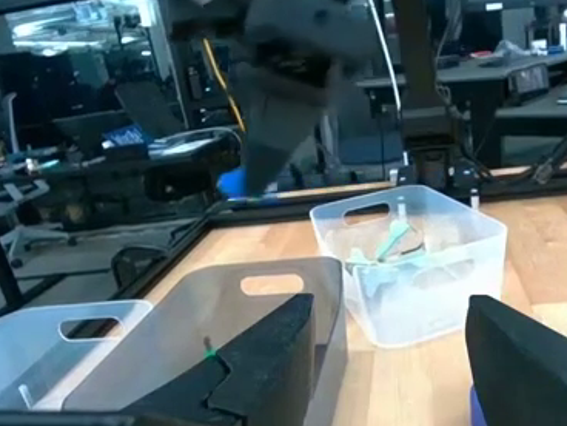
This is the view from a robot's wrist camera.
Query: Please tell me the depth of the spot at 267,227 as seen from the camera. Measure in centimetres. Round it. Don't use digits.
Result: eighty-two centimetres
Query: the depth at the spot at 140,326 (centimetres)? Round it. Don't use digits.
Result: thirty-eight centimetres
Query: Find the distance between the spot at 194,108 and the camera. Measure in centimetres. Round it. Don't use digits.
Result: three hundred fifty centimetres
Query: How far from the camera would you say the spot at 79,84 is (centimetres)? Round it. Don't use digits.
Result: three hundred eighty-eight centimetres
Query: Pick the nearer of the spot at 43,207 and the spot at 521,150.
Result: the spot at 521,150
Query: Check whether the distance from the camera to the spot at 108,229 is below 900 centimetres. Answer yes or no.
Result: yes
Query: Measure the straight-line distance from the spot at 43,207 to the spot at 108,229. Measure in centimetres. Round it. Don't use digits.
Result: fifty-eight centimetres
